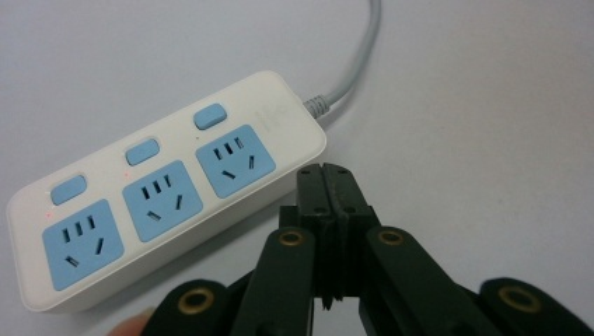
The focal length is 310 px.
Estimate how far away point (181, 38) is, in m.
0.250
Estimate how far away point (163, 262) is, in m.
0.162
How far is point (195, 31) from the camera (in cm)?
25.3
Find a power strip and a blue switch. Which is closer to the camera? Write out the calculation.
Power strip: pixel (129, 206), depth: about 15.5 cm
Blue switch: pixel (210, 115), depth: about 17.6 cm
Comparison: 15.5 < 17.6
Closer: power strip
